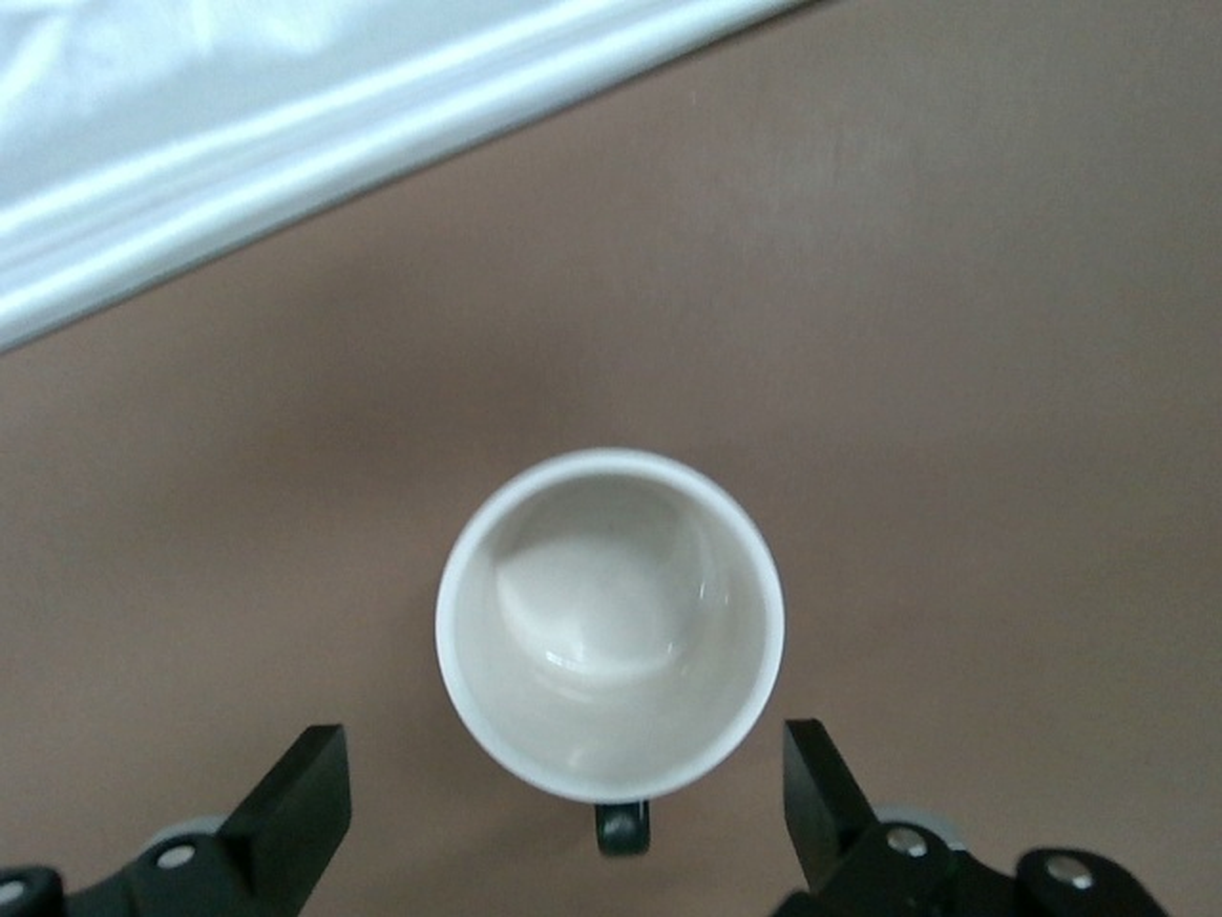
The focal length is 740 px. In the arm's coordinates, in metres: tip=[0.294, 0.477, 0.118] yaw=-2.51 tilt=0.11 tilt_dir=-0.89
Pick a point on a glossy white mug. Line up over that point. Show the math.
Glossy white mug: at (611, 619)
Where the gripper would land: (586, 615)
Error right in the picture ~ 0.010 m
Error up in the picture ~ -0.002 m
Picture right, in the arm's axes = (cos(yaw), sin(yaw)) = (cos(-2.51), sin(-2.51)) = (-0.807, -0.590)
Picture up, in the arm's axes = (-sin(yaw), cos(yaw)) = (0.590, -0.807)
Move = error right * picture right + error up * picture up = 0.010 * (-0.807, -0.590) + (-0.002) * (0.590, -0.807) = (-0.009, -0.004) m
Goal = tip + move = (0.294, 0.477) + (-0.009, -0.004) = (0.285, 0.473) m
Distance to move = sqrt((-0.009)**2 + (-0.004)**2) = 0.010 m
Lined up to begin with (within 0.02 m)? 0.010 < 0.02, so yes
